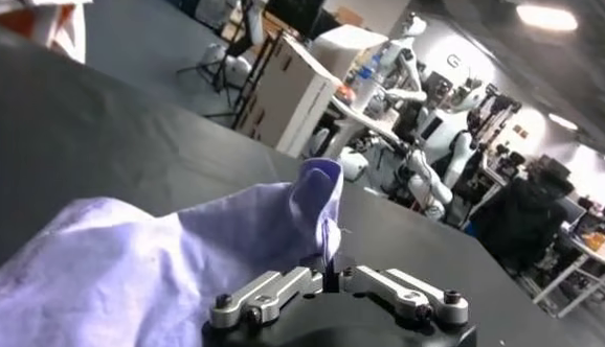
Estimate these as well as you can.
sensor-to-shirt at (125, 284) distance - 0.23 meters
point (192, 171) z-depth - 0.46 meters
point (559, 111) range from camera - 5.57 meters
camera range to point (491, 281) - 0.74 meters
